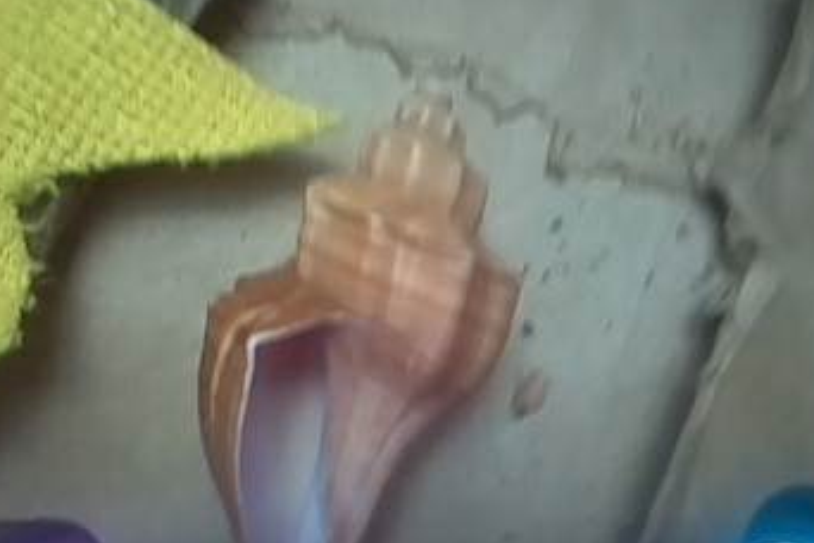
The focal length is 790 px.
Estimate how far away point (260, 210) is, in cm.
9.5
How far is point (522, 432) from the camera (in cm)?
9.4
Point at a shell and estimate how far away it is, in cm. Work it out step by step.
Pixel: (336, 353)
Edges: (203, 355), (397, 465)
Size in the image = √((397 - 203)² + (465 - 355)²) = 223 px
Physical size ≈ 2.3 cm
Depth = focal length × physical size / size in the image = 790 × 2.3 / 223 = 8.1 cm
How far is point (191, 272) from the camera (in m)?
0.094
